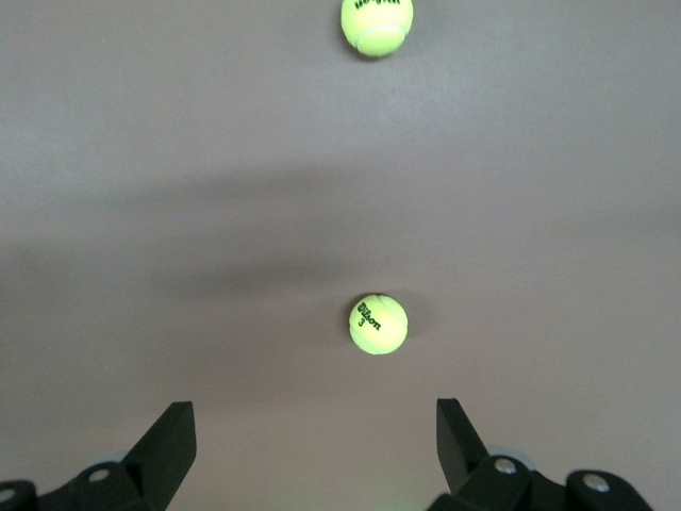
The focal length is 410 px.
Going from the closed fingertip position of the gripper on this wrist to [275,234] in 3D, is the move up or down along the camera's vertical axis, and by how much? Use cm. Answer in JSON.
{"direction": "up", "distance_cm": 8.6}

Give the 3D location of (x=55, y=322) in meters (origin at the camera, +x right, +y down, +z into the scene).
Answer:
(-0.361, 0.081, 0.512)

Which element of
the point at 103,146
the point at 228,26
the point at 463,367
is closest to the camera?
the point at 228,26

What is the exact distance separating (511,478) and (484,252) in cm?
42.0

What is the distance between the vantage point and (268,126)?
448 millimetres

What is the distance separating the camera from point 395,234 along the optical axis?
486mm

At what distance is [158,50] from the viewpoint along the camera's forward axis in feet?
1.389

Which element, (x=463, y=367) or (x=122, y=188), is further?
(x=463, y=367)

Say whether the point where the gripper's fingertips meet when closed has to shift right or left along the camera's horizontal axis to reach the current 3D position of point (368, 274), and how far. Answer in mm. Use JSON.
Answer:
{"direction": "right", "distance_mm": 42}

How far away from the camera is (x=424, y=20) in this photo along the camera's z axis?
1.375 feet

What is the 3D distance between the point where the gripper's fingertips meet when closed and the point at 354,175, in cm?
33.8

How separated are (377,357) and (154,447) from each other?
0.435 metres

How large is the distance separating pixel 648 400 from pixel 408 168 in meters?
0.466

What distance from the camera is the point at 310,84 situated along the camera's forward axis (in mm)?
436

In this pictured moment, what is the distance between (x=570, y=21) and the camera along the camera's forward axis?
1.379ft

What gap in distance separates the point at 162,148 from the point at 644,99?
0.530m

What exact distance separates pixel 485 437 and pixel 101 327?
21.06 inches

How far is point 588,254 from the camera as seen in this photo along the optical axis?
0.497m

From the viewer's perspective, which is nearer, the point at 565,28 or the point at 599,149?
the point at 565,28

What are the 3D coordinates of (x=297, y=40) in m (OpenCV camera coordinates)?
(-0.047, -0.223, 0.423)

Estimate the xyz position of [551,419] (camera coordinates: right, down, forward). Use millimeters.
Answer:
(290, 226, 568)

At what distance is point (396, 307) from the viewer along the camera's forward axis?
1.556 ft

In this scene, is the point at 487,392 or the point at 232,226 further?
the point at 487,392

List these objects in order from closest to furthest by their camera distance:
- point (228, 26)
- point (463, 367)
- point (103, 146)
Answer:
point (228, 26)
point (103, 146)
point (463, 367)

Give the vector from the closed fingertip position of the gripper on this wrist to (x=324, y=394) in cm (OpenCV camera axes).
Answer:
(-1.5, 12.4, 38.7)

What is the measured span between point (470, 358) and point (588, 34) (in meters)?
0.391

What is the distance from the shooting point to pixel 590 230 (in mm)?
487
